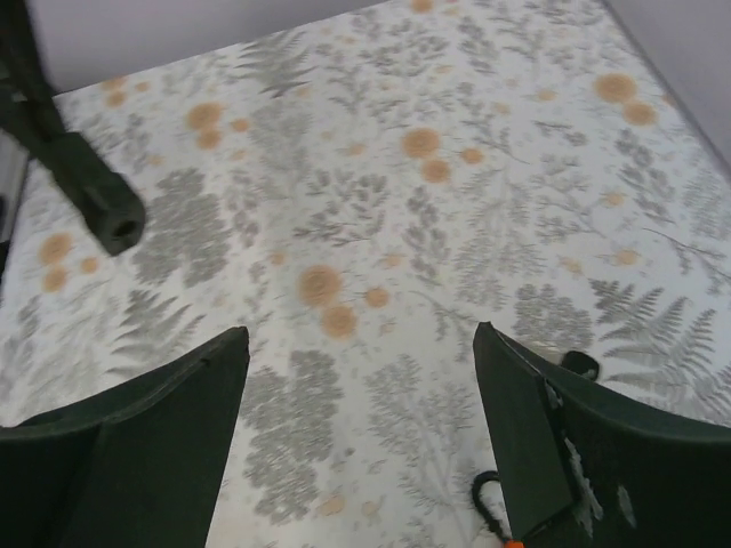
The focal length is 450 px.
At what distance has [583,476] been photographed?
0.076 m

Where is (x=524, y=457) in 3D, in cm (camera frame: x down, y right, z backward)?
(4.1, 3.7, -10.4)

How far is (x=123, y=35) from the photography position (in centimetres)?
59.4

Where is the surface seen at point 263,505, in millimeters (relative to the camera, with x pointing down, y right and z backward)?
(169, -77, -332)

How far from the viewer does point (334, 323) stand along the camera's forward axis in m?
0.387

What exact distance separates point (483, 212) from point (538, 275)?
0.252 ft

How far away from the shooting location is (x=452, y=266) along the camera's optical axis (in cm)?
39.1

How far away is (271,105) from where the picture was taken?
519mm

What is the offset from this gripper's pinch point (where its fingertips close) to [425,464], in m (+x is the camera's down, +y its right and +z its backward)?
(0.116, 0.045, -0.177)

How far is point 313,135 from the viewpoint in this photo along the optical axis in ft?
1.597

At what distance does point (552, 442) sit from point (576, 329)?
11.44 inches

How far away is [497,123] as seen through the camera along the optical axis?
45.2cm

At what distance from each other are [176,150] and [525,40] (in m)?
0.415

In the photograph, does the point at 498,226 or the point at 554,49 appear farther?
the point at 554,49

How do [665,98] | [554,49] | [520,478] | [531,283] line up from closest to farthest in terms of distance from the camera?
[520,478]
[531,283]
[665,98]
[554,49]

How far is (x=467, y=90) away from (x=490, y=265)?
0.693 ft

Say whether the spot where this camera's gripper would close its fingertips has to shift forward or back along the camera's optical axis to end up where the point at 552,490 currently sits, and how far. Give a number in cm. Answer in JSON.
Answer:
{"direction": "back", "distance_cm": 6.0}

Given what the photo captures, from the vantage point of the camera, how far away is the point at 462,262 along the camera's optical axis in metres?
0.391

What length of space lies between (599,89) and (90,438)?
0.520 metres

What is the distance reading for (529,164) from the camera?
424 millimetres

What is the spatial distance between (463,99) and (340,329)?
27.9 cm

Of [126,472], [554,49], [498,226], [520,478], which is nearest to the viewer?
[126,472]

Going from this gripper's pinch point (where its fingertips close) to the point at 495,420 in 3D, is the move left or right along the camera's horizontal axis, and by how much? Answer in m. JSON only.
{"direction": "right", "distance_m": 0.038}

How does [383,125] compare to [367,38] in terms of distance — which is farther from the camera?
[367,38]

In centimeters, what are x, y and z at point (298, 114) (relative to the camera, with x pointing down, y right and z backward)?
(-18.5, -7.6, -50.5)

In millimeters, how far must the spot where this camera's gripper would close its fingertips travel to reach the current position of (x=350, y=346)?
229
